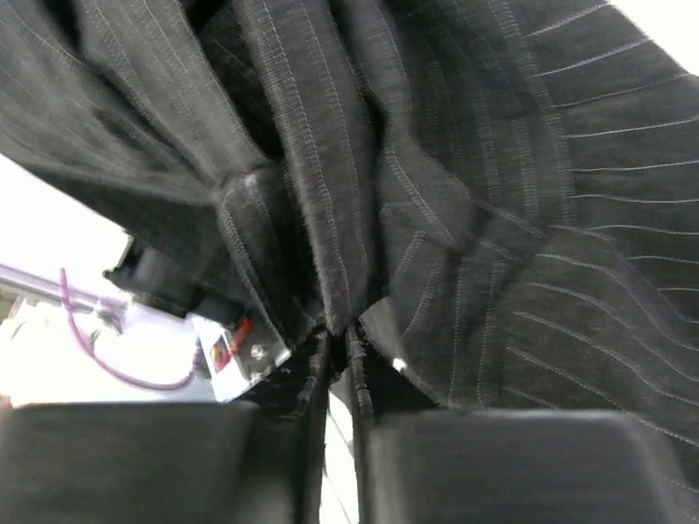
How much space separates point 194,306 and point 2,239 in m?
0.409

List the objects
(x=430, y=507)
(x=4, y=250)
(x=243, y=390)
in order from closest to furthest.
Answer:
(x=430, y=507) < (x=243, y=390) < (x=4, y=250)

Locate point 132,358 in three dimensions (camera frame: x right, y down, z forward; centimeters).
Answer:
(-33.8, 14.5, 66.2)

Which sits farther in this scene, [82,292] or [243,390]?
[82,292]

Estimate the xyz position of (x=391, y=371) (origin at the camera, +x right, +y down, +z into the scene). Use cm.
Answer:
(0.9, 2.4, 9.6)

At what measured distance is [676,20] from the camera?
25.4 centimetres

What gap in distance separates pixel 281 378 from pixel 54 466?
6.2 cm

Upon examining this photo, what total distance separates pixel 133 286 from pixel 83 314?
0.418m

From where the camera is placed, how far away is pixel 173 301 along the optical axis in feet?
1.359

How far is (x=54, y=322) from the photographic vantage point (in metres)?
0.781

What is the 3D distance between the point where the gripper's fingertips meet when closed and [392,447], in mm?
115

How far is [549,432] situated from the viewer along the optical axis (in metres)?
0.033

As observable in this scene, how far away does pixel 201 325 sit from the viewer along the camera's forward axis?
0.562 metres

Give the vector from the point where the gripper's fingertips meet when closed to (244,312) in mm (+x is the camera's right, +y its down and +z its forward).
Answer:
(-118, 34, 344)

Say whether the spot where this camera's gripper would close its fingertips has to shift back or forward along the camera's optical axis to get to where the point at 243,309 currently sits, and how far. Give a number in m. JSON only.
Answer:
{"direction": "forward", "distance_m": 0.342}

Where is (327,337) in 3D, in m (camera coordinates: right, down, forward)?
(-0.006, 0.020, 0.122)

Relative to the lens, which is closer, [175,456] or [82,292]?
[175,456]

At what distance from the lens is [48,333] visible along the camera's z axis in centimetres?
76.6

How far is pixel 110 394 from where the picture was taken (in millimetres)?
654

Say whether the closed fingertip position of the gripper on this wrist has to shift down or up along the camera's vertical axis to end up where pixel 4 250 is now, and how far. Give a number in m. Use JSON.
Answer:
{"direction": "up", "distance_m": 0.043}

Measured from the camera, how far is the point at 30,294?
667 millimetres

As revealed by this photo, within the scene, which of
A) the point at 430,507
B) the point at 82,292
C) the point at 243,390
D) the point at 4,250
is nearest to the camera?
the point at 430,507

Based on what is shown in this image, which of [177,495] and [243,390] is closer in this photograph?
[177,495]

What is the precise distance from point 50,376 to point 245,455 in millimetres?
916

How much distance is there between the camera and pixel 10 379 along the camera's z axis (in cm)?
74.6
